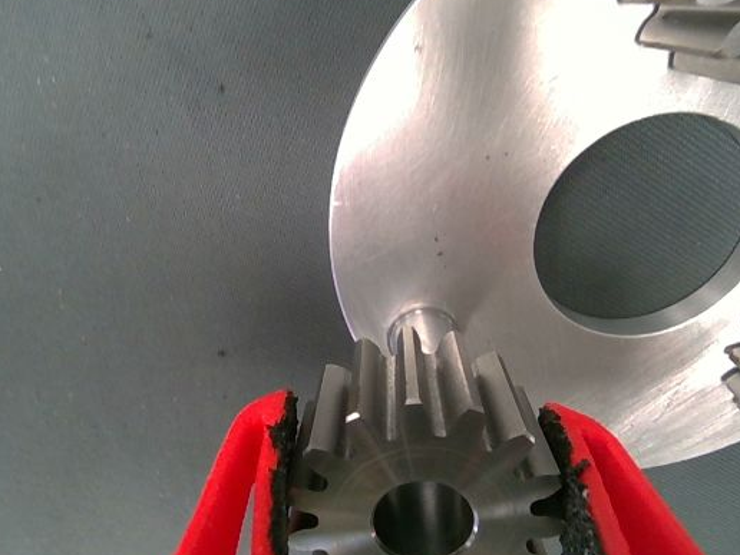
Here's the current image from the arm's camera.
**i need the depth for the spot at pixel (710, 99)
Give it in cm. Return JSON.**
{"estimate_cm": 10.4}

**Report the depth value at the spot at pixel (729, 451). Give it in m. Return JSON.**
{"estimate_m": 0.150}

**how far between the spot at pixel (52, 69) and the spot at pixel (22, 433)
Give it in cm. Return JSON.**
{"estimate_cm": 9.4}

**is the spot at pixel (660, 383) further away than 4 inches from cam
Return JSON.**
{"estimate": true}

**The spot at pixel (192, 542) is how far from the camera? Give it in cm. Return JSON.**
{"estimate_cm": 6.5}

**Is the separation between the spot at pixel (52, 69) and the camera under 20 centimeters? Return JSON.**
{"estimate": true}

